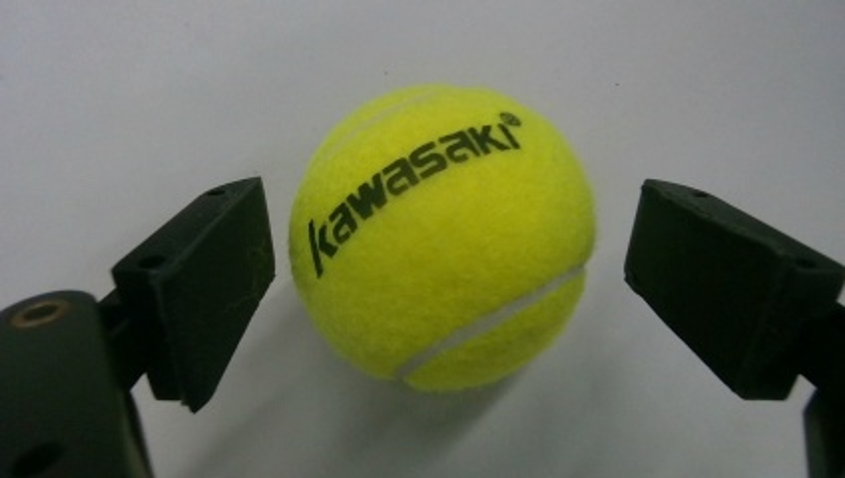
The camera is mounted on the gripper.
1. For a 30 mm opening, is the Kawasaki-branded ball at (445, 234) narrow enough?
no
